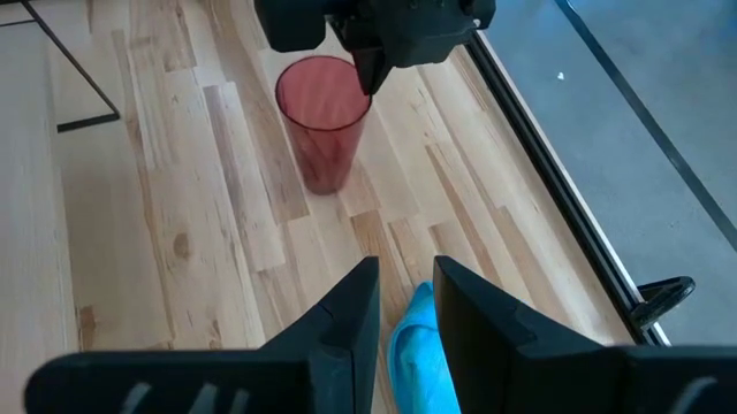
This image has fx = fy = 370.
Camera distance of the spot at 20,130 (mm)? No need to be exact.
313
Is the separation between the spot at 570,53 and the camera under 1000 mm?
Nope.
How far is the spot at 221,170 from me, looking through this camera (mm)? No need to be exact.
479
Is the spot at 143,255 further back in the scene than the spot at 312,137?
Yep.
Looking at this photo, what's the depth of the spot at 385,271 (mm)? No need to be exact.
453
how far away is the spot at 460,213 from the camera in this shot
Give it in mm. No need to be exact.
494
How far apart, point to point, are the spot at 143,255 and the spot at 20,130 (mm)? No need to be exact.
169
